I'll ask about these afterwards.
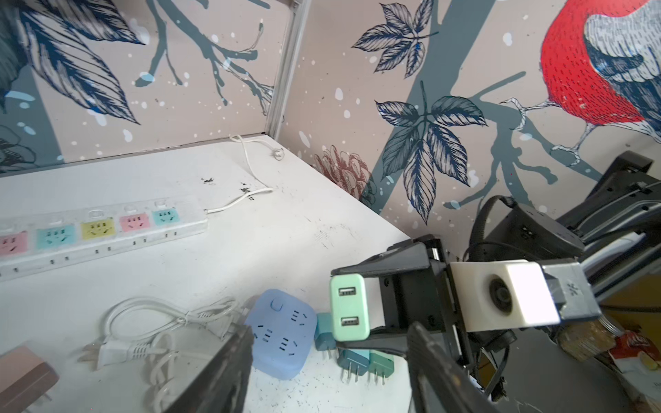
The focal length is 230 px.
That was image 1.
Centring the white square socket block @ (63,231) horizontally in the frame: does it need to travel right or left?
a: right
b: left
a
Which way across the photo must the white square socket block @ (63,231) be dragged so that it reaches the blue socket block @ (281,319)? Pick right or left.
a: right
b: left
a
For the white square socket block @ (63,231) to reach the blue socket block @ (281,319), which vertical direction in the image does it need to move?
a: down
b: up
a
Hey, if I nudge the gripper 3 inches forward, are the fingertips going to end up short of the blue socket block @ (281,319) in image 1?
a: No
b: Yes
b
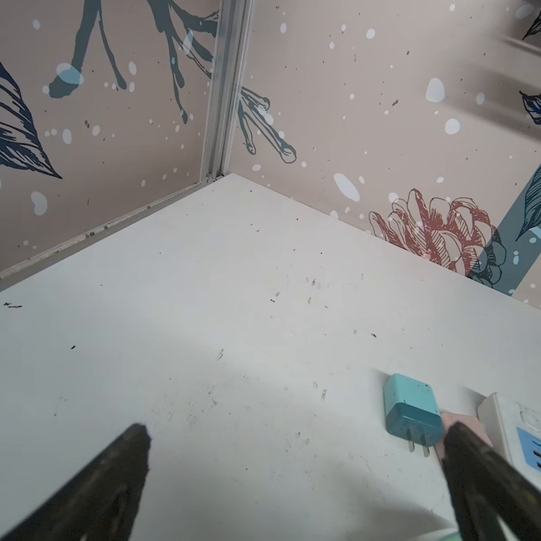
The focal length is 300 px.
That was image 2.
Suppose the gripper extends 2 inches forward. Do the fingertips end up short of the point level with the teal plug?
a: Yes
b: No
a
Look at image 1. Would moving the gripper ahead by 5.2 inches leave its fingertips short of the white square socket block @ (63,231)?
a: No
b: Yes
b
